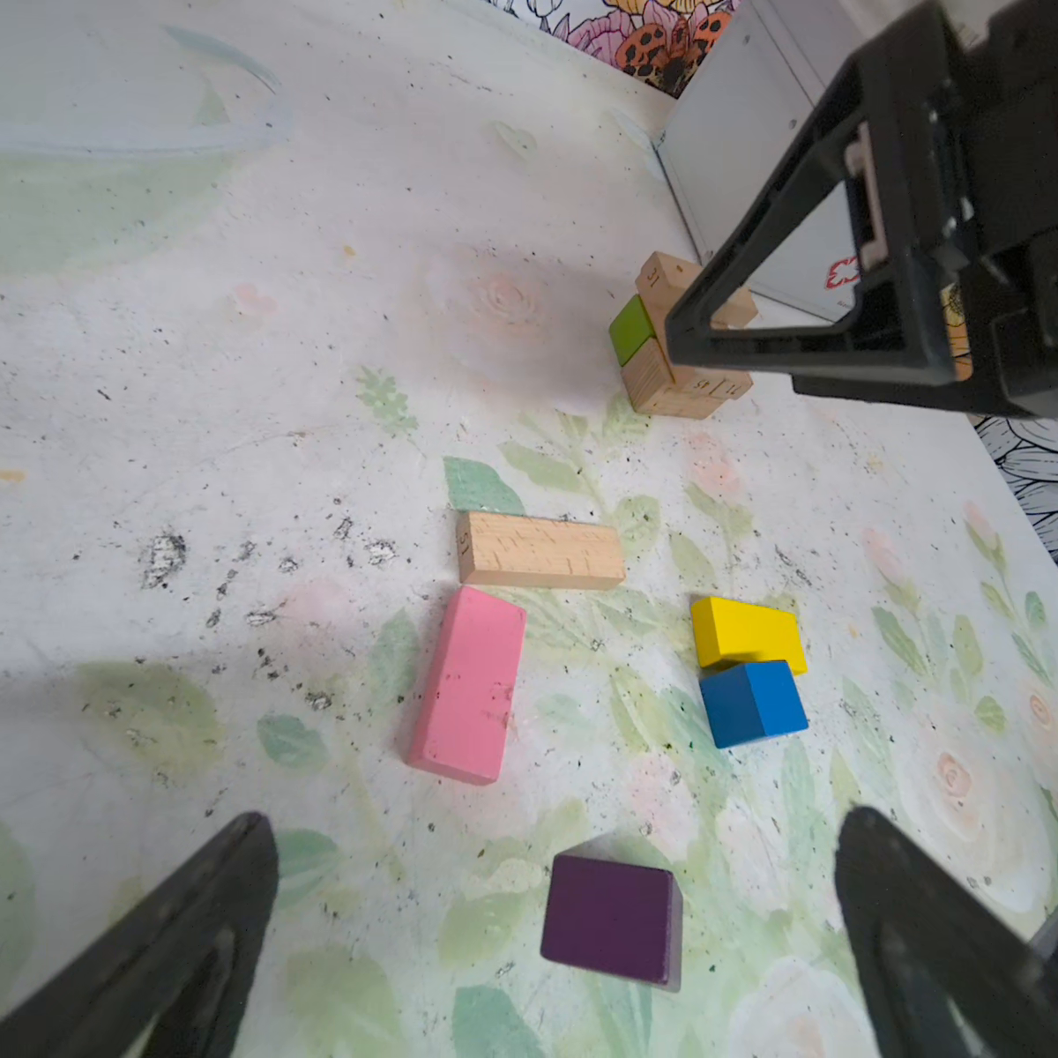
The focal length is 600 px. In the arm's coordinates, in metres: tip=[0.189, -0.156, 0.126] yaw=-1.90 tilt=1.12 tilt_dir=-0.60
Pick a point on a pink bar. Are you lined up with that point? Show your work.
Pink bar: at (479, 651)
Spot straight below the gripper: (364, 893)
Gap right in the image ≈ 0.025 m
Gap up in the image ≈ 0.070 m
Image right, in the arm's axes = (cos(yaw), sin(yaw)) = (cos(-1.90), sin(-1.90)) = (-0.323, -0.946)
Image up, in the arm's axes = (-sin(yaw), cos(yaw)) = (0.946, -0.323)
Move = gap right × image right + gap up × image up = 0.025 × (-0.323, -0.946) + 0.070 × (0.946, -0.323) = (0.058, -0.046) m
Goal = tip + move = (0.189, -0.156) + (0.058, -0.046) = (0.247, -0.202) m
Distance to move = √(0.058² + (-0.046)²) = 0.074 m
Lined up (within 0.02 m)? 0.074 ≥ 0.02, so no
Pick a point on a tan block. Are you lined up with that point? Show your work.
Tan block: at (514, 553)
Spot straight below the gripper: (364, 893)
Gap right in the image ≈ 0.037 m
Gap up in the image ≈ 0.111 m
Image right, in the arm's axes = (cos(yaw), sin(yaw)) = (cos(-1.90), sin(-1.90)) = (-0.323, -0.946)
Image up, in the arm's axes = (-sin(yaw), cos(yaw)) = (0.946, -0.323)
Move = gap right × image right + gap up × image up = 0.037 × (-0.323, -0.946) + 0.111 × (0.946, -0.323) = (0.093, -0.071) m
Goal = tip + move = (0.189, -0.156) + (0.093, -0.071) = (0.282, -0.227) m
Distance to move = √(0.093² + (-0.071)²) = 0.117 m
Lined up (within 0.02 m)? 0.117 ≥ 0.02, so no
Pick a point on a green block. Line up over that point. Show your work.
Green block: at (631, 328)
Spot straight below the gripper: (364, 893)
Gap right in the image ≈ 0.106 m
Gap up in the image ≈ 0.271 m
Image right, in the arm's axes = (cos(yaw), sin(yaw)) = (cos(-1.90), sin(-1.90)) = (-0.323, -0.946)
Image up, in the arm's axes = (-sin(yaw), cos(yaw)) = (0.946, -0.323)
Move = gap right × image right + gap up × image up = 0.106 × (-0.323, -0.946) + 0.271 × (0.946, -0.323) = (0.222, -0.188) m
Goal = tip + move = (0.189, -0.156) + (0.222, -0.188) = (0.411, -0.344) m
Distance to move = √(0.222² + (-0.188)²) = 0.291 m
Lined up before moving (within 0.02 m)? 0.291 ≥ 0.02, so no
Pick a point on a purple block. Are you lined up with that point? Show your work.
Purple block: at (614, 905)
Spot straight below the gripper: (364, 893)
Gap right in the image ≈ 0.078 m
Gap up in the image ≈ -0.003 m
Image right, in the arm's axes = (cos(yaw), sin(yaw)) = (cos(-1.90), sin(-1.90)) = (-0.323, -0.946)
Image up, in the arm's axes = (-sin(yaw), cos(yaw)) = (0.946, -0.323)
Move = gap right × image right + gap up × image up = 0.078 × (-0.323, -0.946) + (-0.003) × (0.946, -0.323) = (-0.028, -0.073) m
Goal = tip + move = (0.189, -0.156) + (-0.028, -0.073) = (0.161, -0.229) m
Distance to move = √((-0.028)² + (-0.073)²) = 0.078 m
Lined up (within 0.02 m)? 0.078 ≥ 0.02, so no
